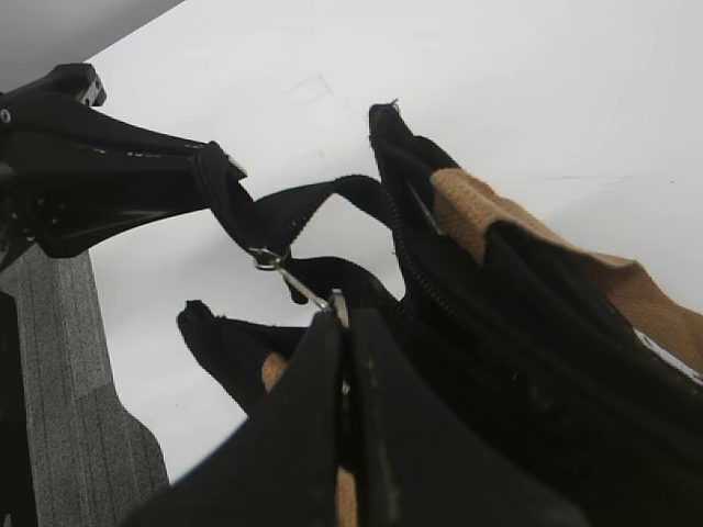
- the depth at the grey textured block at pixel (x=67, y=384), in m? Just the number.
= 1.338
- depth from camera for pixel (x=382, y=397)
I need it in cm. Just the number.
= 8.4
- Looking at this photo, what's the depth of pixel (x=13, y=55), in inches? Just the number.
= 23.5
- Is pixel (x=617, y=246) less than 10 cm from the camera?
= No
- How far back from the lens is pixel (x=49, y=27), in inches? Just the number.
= 23.0
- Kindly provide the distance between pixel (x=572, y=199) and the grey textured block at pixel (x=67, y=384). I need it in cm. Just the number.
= 135.7
